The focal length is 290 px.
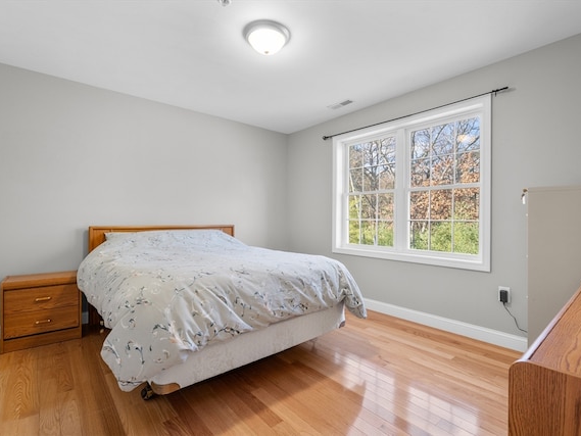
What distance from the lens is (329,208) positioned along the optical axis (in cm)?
401

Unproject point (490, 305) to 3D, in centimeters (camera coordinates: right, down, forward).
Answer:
(175, 77, 255)

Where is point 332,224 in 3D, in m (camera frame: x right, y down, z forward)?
(0.56, 0.08, 3.95)

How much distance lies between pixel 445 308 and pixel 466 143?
161 cm

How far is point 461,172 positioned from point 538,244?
45.5 inches

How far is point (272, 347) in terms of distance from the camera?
78.4 inches

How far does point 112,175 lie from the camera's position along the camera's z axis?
124 inches

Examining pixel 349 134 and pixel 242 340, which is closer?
pixel 242 340

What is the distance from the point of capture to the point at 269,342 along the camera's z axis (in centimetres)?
197

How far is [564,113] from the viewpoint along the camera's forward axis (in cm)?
220

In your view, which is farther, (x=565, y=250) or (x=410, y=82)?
(x=410, y=82)

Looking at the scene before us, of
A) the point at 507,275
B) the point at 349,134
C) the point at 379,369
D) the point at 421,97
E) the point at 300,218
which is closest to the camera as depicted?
the point at 379,369

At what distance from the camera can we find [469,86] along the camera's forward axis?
2.69 m

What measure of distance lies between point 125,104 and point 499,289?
4.12 metres

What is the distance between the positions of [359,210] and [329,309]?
1739mm

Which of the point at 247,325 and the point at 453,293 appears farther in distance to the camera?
the point at 453,293

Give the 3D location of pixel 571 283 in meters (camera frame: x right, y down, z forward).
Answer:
(1.69, 0.39, 1.75)

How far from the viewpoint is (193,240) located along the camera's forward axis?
326 centimetres

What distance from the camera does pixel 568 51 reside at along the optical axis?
2.18 meters

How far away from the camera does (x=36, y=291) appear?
96.4 inches

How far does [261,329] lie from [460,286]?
197 centimetres

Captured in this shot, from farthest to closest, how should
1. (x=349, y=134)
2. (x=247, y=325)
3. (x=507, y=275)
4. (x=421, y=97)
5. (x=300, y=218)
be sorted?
1. (x=300, y=218)
2. (x=349, y=134)
3. (x=421, y=97)
4. (x=507, y=275)
5. (x=247, y=325)

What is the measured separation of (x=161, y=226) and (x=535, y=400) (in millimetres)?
3448
